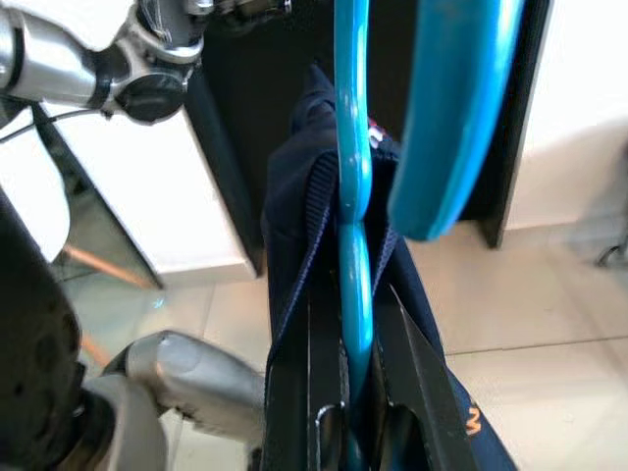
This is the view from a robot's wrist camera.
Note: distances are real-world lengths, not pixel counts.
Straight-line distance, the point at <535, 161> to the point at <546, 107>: 13.5 centimetres.
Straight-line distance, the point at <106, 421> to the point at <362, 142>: 34.1 centimetres.
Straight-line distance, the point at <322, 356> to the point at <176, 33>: 35.8 centimetres.
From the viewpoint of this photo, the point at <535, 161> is 98.2 centimetres away.
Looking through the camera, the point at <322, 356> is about 6.7 centimetres away.
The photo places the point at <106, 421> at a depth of 31.5 centimetres.
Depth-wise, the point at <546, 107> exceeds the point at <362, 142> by 83.1 centimetres.
